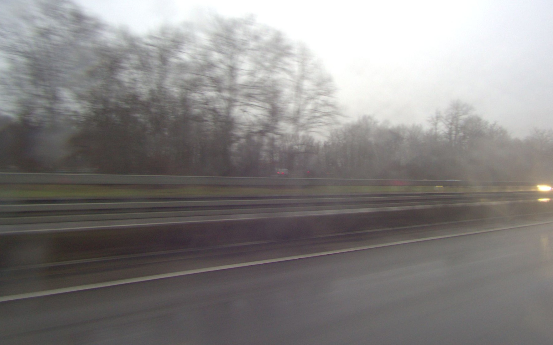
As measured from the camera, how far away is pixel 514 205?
41.5ft

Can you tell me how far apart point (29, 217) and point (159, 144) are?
30.9m

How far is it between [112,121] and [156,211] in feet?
73.0

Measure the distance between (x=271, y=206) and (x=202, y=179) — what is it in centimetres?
180

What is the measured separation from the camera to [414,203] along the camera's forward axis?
9607 mm

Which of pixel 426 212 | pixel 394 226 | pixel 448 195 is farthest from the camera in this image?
pixel 448 195

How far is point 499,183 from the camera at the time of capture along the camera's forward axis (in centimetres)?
1386

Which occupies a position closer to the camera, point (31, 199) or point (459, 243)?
point (31, 199)

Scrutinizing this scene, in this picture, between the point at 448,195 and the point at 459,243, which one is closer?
the point at 459,243

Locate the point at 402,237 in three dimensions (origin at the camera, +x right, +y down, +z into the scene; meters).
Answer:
(3.00, 1.48, 7.23)

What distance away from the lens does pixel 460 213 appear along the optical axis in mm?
10536

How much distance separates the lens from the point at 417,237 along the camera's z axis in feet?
24.2

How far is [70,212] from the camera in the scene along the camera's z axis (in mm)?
5544

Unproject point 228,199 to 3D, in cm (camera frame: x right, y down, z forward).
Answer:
(-107, 58, 698)

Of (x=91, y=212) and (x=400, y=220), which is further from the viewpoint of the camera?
(x=400, y=220)

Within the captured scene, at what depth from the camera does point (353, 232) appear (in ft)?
24.8

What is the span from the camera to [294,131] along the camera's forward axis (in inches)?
1432

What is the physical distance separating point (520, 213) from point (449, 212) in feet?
15.3

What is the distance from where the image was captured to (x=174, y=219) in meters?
6.50

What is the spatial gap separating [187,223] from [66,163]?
269cm

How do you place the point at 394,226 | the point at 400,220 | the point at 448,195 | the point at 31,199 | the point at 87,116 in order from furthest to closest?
the point at 87,116
the point at 448,195
the point at 400,220
the point at 394,226
the point at 31,199

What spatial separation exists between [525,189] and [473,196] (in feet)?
19.8

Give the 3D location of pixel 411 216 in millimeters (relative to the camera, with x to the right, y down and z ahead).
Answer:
(4190, 1322, 9425)
